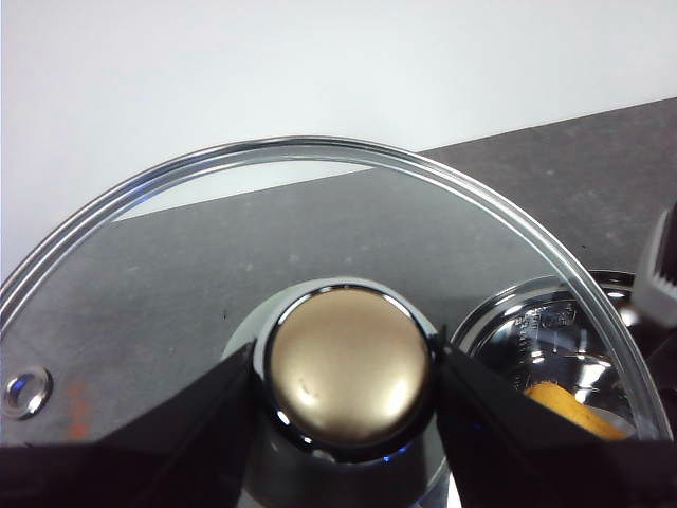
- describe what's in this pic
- A clear lid with a round, shiny gold-toned knob is seen from above over a dark grey surface, with a shiny metal container holding a yellow-orange item at the right and a pale wall behind.
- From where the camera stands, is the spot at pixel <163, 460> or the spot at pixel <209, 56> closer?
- That would be the spot at pixel <163, 460>.
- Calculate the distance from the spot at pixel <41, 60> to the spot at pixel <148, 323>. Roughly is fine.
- I get 39 centimetres.
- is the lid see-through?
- Yes, it's clear
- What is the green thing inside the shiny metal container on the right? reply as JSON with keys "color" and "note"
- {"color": "yellow-orange", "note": "The thing in the metal container is yellow-orange, not green."}
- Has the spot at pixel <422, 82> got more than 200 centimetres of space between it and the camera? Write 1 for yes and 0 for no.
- 0
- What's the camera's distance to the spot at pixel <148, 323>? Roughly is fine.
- 64 centimetres, roughly.
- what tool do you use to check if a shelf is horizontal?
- A spirit level
